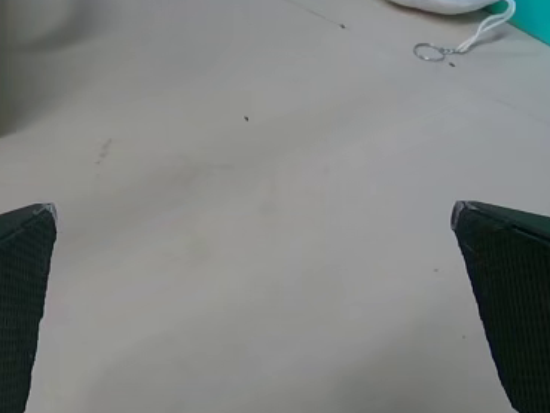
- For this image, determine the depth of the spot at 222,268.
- 22.5cm
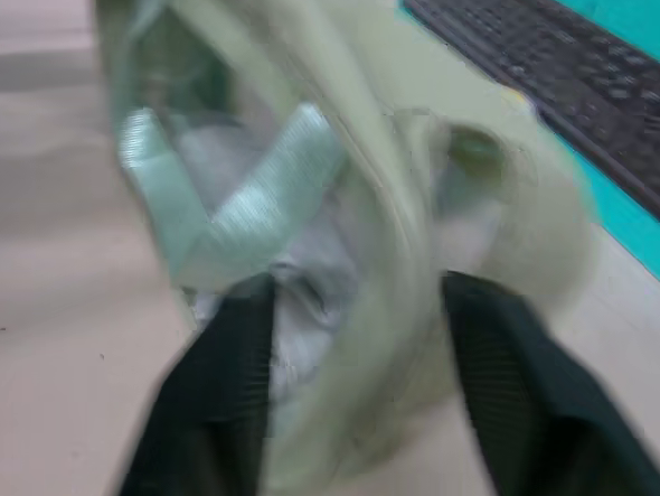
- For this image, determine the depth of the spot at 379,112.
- 10.2cm
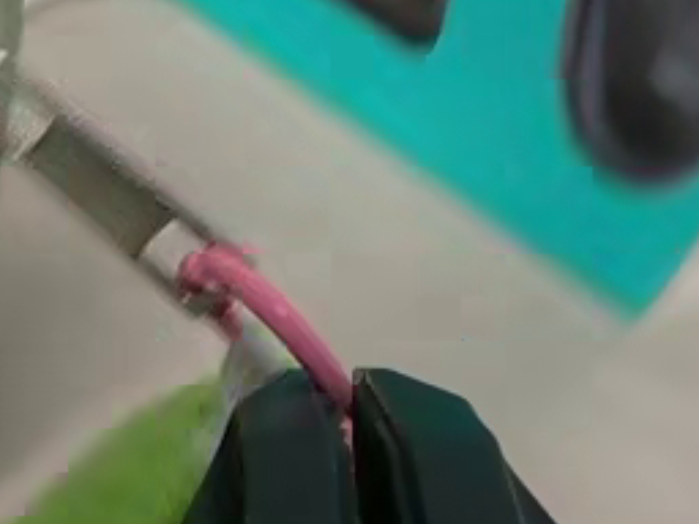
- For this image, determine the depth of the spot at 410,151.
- 35.5cm
